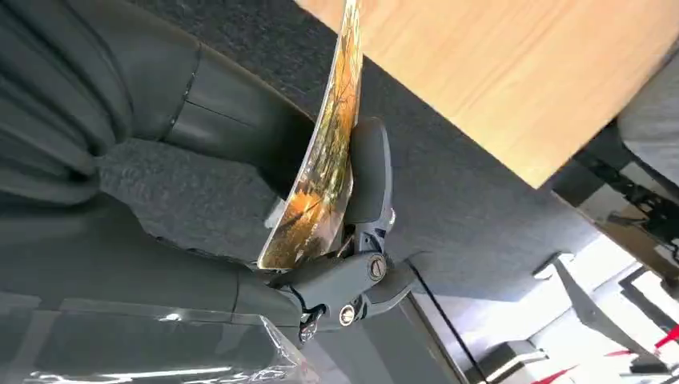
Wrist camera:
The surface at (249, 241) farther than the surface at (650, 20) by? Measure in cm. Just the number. 106
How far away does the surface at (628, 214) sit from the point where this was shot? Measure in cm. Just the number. 152
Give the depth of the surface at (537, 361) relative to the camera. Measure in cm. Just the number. 411
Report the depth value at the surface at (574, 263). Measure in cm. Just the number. 352
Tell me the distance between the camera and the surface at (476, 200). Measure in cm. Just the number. 191
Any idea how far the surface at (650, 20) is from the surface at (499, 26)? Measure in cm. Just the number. 20
